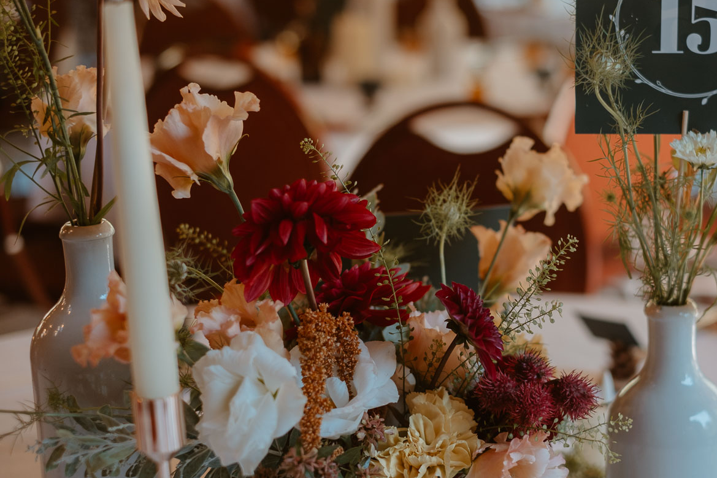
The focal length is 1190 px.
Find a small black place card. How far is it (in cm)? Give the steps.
Position in the image: (610, 330)
Edges: (579, 316), (638, 342)
Size in the image = sqrt((638 - 579)^2 + (342 - 316)^2) = 64 px
True size ≈ 6.1 cm
Distance from the camera = focal length * true size / size in the image = 1190 * 6.1 / 64 = 113.4 cm
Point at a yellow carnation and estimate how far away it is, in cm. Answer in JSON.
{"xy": [427, 450], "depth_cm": 69.5}
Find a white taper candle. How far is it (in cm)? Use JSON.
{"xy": [136, 205], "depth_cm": 59.1}
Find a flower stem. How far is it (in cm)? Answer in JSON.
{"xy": [99, 105], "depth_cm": 75.2}
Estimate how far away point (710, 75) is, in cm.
81.6
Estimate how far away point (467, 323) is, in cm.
68.7
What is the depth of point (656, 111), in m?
0.814
